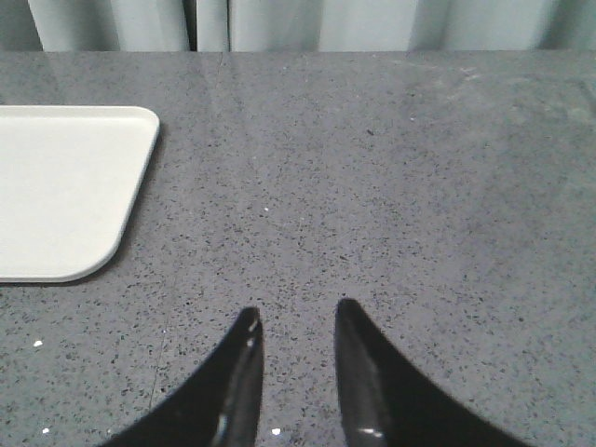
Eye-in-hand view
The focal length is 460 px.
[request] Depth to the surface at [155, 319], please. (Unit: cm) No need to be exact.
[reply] Approx. 30 cm
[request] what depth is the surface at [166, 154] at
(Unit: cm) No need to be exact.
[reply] Approx. 44 cm
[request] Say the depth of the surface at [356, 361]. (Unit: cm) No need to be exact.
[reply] Approx. 9 cm
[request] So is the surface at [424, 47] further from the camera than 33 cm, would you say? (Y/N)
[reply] Y
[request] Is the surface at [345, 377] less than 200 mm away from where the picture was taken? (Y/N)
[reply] Y
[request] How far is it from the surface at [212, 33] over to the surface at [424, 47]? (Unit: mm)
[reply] Approx. 281 mm
